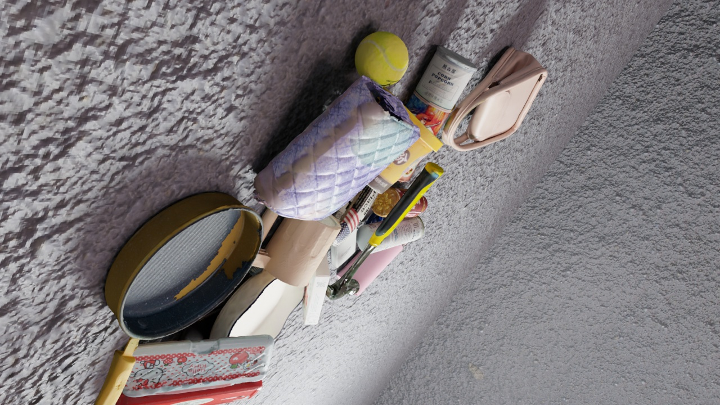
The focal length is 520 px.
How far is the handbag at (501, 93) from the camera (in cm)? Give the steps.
Edge pixels: (535, 59), (456, 150)
Actual size across the line of sight ≈ 24.8 cm
Apparent size = sqrt((535 - 456)^2 + (150 - 59)^2) = 121 px
Depth = focal length * actual size / apparent size = 520 * 24.8 / 121 = 106.6 cm
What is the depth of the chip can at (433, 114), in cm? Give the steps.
Edge pixels: (470, 61), (398, 181)
Actual size across the line of sight ≈ 22.6 cm
Apparent size = sqrt((470 - 398)^2 + (181 - 61)^2) = 140 px
Depth = focal length * actual size / apparent size = 520 * 22.6 / 140 = 83.9 cm
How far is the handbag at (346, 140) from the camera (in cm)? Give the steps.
Edge pixels: (273, 212), (398, 98)
Actual size across the line of sight ≈ 20.9 cm
Apparent size = sqrt((398 - 273)^2 + (212 - 98)^2) = 169 px
Depth = focal length * actual size / apparent size = 520 * 20.9 / 169 = 64.3 cm
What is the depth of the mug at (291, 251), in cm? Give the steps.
Edge pixels: (331, 215), (290, 285)
Actual size across the line of sight ≈ 11.7 cm
Apparent size = sqrt((331 - 290)^2 + (285 - 215)^2) = 81 px
Depth = focal length * actual size / apparent size = 520 * 11.7 / 81 = 75.1 cm
